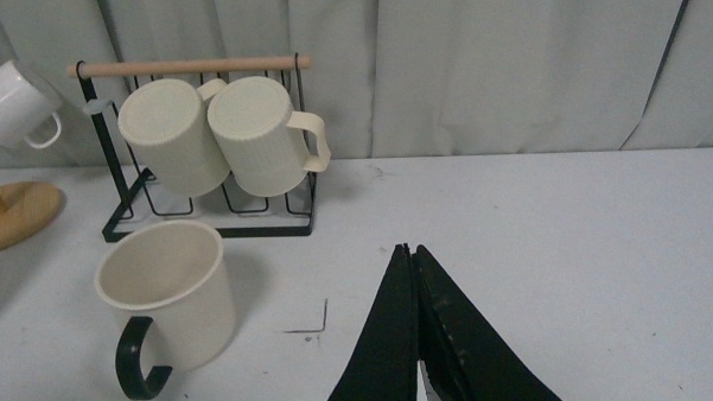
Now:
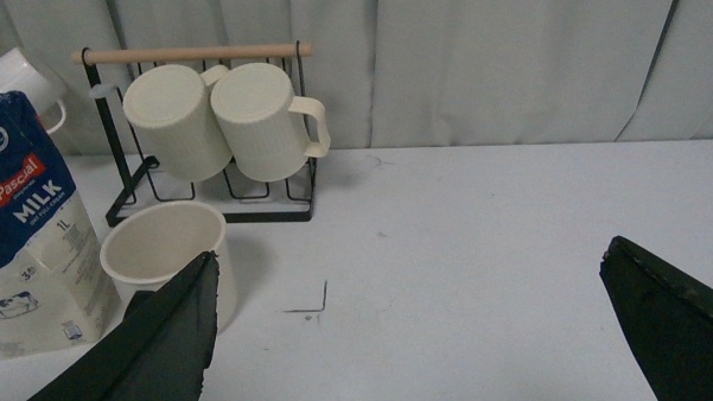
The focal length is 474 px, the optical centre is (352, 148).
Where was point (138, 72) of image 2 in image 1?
[134, 86]
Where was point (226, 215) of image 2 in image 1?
[224, 231]
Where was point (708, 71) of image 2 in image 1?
out of view
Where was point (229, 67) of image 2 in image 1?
[227, 80]
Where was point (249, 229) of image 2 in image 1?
[248, 244]
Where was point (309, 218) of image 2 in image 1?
[309, 233]
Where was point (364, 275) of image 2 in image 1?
[365, 293]
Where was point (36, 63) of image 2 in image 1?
[30, 76]
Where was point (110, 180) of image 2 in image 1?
[108, 193]
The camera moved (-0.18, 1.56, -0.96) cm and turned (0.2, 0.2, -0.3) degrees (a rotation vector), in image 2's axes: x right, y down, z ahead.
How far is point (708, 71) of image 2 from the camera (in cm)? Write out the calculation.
Match in image 1: out of view, so can't triangulate
Estimated depth ≈ 56.4 cm
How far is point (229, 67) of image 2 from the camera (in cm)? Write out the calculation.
Match in image 1: (227, 80)
Lens distortion: small
Without the rotation = (227, 80) rotated by (-0.2, -0.2, 0.3) degrees = (226, 81)
Parallax in y = 81 − 67 = 14 px
Pixels from centre = 81 − 148 = -67 px
Depth = (focal length × move down − pixels from centre × move ahead) / parallax = (474 × 1.56 − (-67) × (-0.96)) / 14 = (739.44 − 64.32) / 14 = 675.12 / 14 = 48.2 cm
